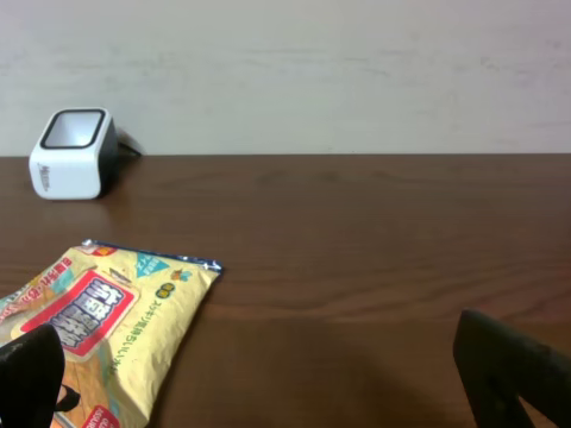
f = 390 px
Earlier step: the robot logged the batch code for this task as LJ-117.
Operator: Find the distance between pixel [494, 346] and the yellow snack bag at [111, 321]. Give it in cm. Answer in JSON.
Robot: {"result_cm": 24.9}
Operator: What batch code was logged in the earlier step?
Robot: The batch code logged was LJ-117.
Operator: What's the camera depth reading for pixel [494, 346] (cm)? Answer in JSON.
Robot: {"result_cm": 8.5}
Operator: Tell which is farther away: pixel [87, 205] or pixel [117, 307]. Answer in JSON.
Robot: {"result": "pixel [87, 205]"}
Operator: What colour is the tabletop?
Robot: Dark brown
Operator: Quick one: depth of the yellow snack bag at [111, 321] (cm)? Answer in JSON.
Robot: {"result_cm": 26.3}
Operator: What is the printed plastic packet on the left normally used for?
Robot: It is normally used to package a product such as snack food for sale.
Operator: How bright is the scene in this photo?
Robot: Moderately lit, with a darker table
